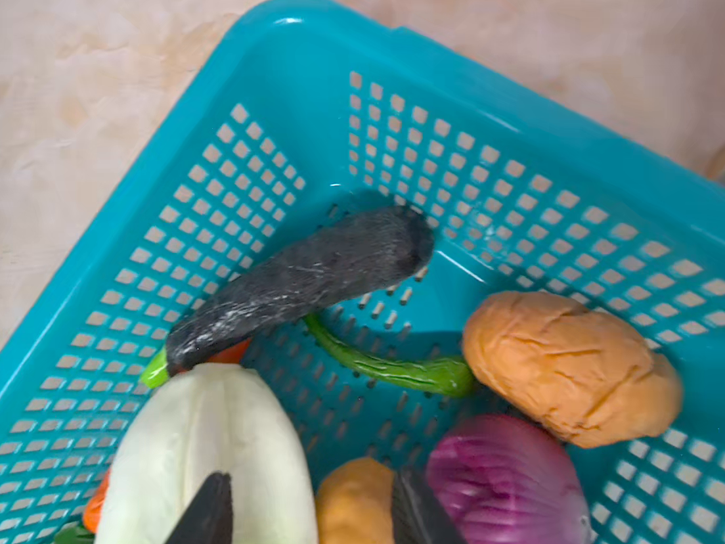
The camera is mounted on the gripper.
The purple onion is how far from the camera?
=> 16.9 cm
Can you estimate how wide the tan potato at <558, 356> actually is?
=> 5.1 cm
What's the depth of the green pepper at <444, 376> in this frame?
=> 22.1 cm
